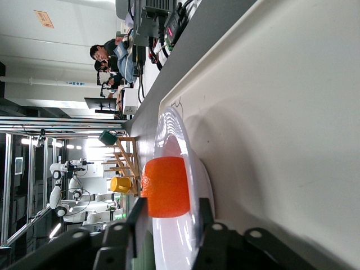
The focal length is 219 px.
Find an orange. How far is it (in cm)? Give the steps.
Pixel: (166, 186)
Edge pixels: (161, 157), (167, 217)
Size in the image = sqrt((167 - 161)^2 + (217 - 157)^2) = 60 px
Physical size: about 5.6 cm
Depth = focal length * physical size / size in the image = 219 * 5.6 / 60 = 20.4 cm
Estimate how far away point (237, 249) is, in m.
0.105
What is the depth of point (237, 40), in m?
0.166
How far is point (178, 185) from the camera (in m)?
0.196
